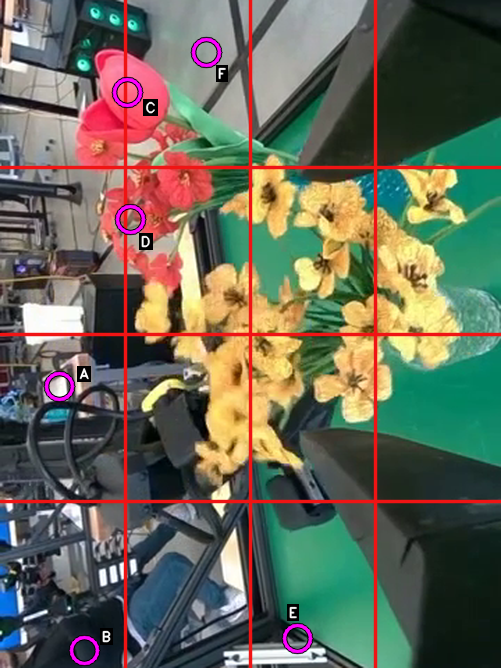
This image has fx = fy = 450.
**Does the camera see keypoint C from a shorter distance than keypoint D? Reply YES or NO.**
YES.

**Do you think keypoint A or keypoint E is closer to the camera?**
Keypoint E.

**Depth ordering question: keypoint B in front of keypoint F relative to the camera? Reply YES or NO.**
YES.

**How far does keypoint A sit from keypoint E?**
Approximately 71.5 in.

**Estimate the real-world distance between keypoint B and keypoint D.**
Approximately 76.5 in.

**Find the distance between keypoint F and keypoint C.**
Approximately 106.6 in.

